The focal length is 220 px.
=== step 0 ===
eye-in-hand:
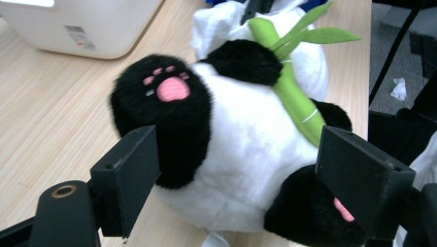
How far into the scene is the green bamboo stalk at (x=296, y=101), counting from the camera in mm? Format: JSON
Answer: {"answer_mm": 138}
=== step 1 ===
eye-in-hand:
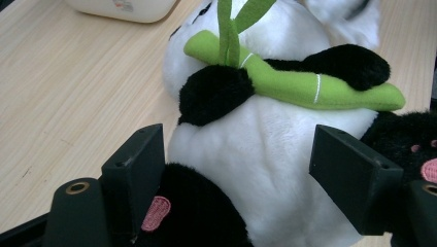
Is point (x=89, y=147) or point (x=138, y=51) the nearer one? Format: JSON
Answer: {"answer": "point (x=89, y=147)"}
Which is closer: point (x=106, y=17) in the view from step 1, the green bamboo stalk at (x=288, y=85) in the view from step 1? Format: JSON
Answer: {"answer": "green bamboo stalk at (x=288, y=85) in the view from step 1"}
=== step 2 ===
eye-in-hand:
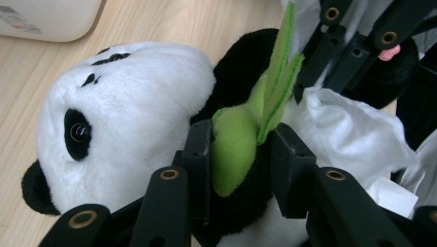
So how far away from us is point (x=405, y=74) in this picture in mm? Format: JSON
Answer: {"answer_mm": 112}
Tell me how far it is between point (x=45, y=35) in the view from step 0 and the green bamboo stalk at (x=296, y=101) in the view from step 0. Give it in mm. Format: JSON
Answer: {"answer_mm": 331}
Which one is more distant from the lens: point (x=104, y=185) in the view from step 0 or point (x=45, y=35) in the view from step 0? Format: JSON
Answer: {"answer": "point (x=45, y=35) in the view from step 0"}
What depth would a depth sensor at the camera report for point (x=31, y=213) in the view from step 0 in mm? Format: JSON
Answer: {"answer_mm": 216}
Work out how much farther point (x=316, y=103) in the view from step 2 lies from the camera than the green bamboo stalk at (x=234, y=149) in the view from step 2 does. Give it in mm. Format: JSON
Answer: {"answer_mm": 23}
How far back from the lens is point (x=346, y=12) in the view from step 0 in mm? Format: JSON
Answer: {"answer_mm": 351}
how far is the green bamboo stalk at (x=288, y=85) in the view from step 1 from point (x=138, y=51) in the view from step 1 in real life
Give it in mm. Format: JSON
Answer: {"answer_mm": 228}
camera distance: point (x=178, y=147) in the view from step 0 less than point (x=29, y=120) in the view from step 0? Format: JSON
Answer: {"answer": true}
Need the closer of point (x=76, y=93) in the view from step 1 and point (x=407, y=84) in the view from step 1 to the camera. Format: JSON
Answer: {"answer": "point (x=407, y=84) in the view from step 1"}
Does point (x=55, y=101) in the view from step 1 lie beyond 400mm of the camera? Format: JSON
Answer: {"answer": false}
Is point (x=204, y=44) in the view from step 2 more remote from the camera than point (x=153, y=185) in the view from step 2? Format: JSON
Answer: {"answer": true}
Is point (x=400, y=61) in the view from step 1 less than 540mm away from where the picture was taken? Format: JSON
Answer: {"answer": true}
